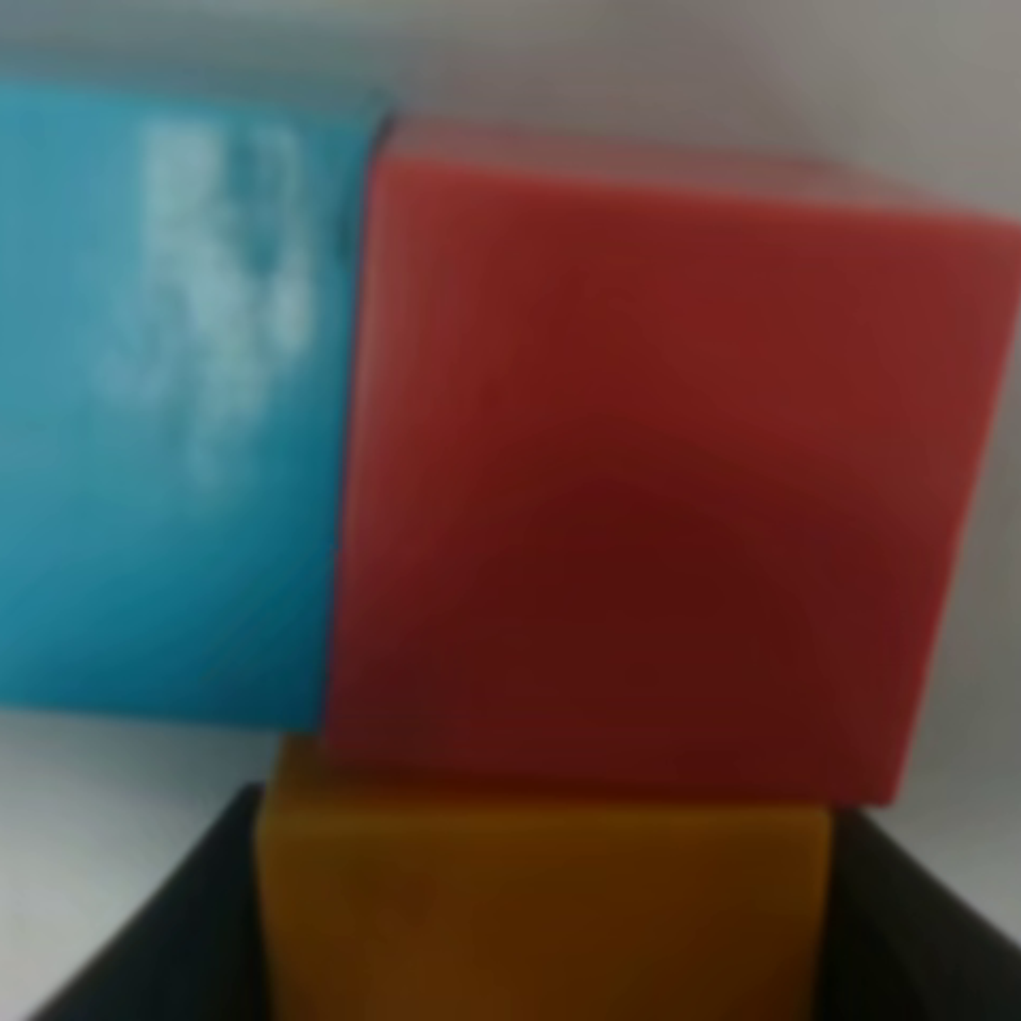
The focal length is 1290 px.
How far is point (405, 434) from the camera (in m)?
0.093
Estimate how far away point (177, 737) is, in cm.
14.6
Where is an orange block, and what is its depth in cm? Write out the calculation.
Pixel: (415, 902)
Endpoints: (260, 880), (826, 880)
Size in the image = 826 - 260 = 566 px
True size ≈ 4.6 cm
Distance = focal length × true size / size in the image = 1290 × 4.6 / 566 = 10.5 cm
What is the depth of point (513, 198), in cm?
8.8
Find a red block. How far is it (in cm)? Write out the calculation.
Pixel: (671, 413)
Endpoints: (352, 439), (966, 505)
Size in the image = √((966 - 352)² + (505 - 439)²) = 618 px
True size ≈ 4.5 cm
Distance = focal length × true size / size in the image = 1290 × 4.5 / 618 = 9.4 cm
